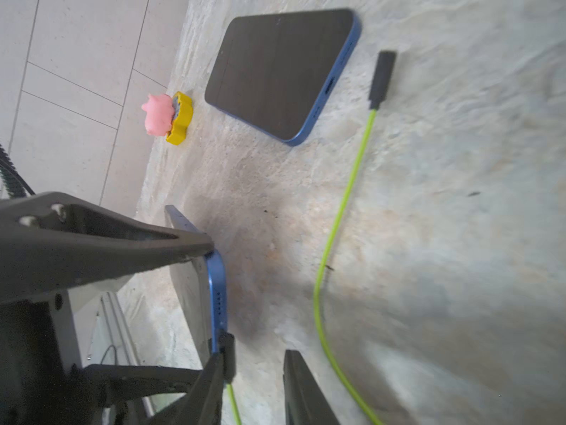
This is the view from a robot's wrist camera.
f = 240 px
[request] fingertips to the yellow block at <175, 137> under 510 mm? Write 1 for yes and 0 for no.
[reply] 1
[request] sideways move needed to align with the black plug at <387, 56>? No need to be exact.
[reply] Close to 50 mm to the right.
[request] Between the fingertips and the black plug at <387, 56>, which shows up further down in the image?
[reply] In the image, the fingertips appear further down.
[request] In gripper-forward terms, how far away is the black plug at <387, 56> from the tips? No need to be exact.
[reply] Around 55 mm to go.
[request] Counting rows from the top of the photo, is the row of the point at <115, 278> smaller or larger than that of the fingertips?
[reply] The row number is smaller for the point at <115, 278>.
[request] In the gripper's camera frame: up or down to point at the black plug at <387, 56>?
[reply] Up, in the image.
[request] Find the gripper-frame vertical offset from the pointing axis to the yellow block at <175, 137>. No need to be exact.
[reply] Move 47 mm up.
